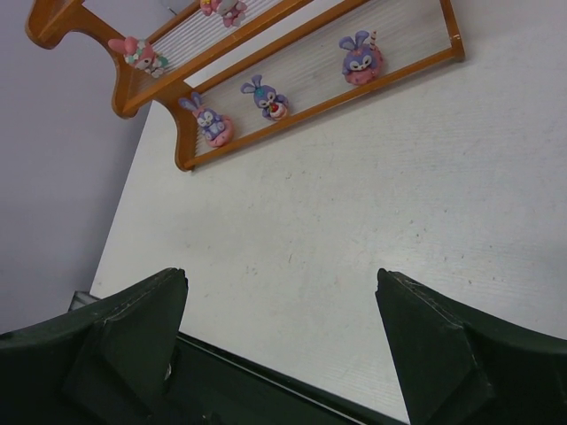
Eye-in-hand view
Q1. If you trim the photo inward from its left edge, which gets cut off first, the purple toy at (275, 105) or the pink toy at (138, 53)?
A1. the pink toy

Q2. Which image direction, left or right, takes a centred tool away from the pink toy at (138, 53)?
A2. right

